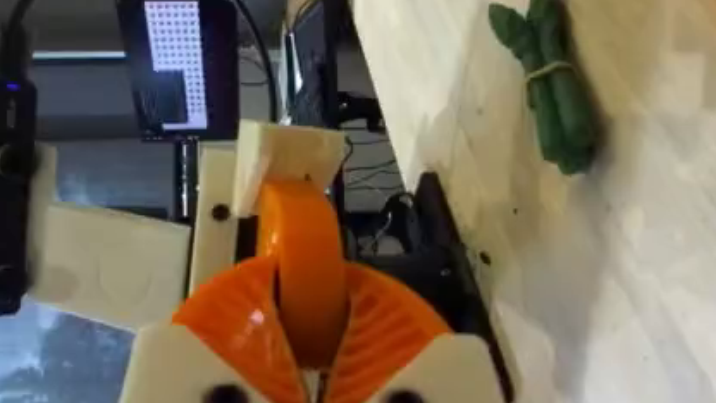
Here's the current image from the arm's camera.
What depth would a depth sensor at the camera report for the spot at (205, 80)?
Close to 209.1cm.
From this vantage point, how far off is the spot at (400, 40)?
The depth is 60.5cm.
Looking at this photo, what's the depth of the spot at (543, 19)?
Approximately 33.2cm.
